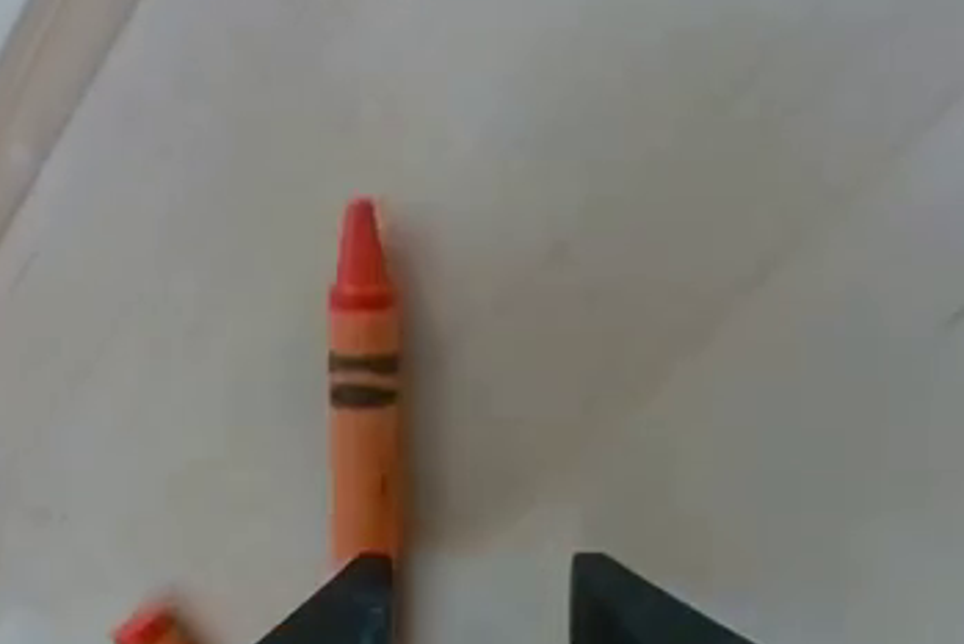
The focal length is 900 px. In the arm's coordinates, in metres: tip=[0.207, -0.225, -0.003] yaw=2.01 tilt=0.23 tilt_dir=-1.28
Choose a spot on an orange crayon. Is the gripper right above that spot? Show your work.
Orange crayon: at (360, 413)
Going straight down, the gripper lands at: (503, 563)
Error right in the picture ~ -0.018 m
Error up in the picture ~ 0.021 m
Picture right, in the arm's axes = (cos(yaw), sin(yaw)) = (cos(2.01), sin(2.01)) = (-0.425, 0.905)
Picture up, in the arm's axes = (-sin(yaw), cos(yaw)) = (-0.905, -0.425)
Move = error right * picture right + error up * picture up = -0.018 * (-0.425, 0.905) + 0.021 * (-0.905, -0.425) = (-0.011, -0.025) m
New position = tip + move = (0.207, -0.225) + (-0.011, -0.025) = (0.196, -0.250) m
Length of the move = sqrt((-0.011)**2 + (-0.025)**2) = 0.027 m
Lined up (within 0.02 m)? 0.027 >= 0.02, so no
